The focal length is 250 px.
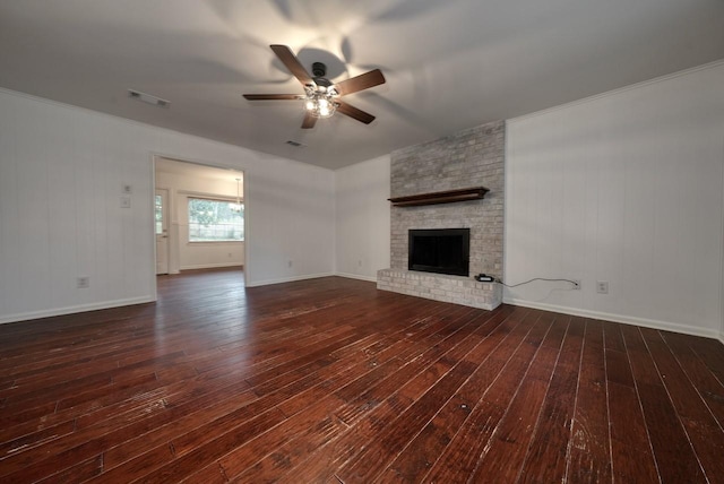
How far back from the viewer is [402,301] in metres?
3.58

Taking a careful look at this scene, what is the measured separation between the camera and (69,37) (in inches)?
77.4

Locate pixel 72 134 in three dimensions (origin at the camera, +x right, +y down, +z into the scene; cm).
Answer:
(-350, -131, 304)

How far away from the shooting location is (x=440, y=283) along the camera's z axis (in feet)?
11.7

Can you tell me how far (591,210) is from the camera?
9.29 feet

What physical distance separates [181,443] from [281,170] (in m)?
4.56

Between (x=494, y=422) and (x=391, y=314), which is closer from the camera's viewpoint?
(x=494, y=422)

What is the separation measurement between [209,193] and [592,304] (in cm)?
830

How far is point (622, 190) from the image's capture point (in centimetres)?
267

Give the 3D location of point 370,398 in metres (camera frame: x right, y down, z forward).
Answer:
(0.05, 0.91, 1.46)

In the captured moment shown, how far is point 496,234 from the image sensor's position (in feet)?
11.4

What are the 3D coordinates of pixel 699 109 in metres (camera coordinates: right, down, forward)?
(3.15, -1.24, 2.34)

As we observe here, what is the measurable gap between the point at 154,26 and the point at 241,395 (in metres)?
2.68

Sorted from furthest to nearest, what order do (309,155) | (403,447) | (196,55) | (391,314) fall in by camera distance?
1. (309,155)
2. (391,314)
3. (196,55)
4. (403,447)

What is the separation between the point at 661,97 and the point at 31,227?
22.4ft

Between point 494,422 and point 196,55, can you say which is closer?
point 494,422

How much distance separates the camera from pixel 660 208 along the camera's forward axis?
2498 millimetres

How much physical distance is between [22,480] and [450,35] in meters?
3.35

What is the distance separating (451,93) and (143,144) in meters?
4.12

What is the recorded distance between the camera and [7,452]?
108cm

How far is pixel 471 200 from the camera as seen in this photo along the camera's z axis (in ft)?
12.2

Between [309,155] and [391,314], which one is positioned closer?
[391,314]

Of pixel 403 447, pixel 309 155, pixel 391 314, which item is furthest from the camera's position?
pixel 309 155
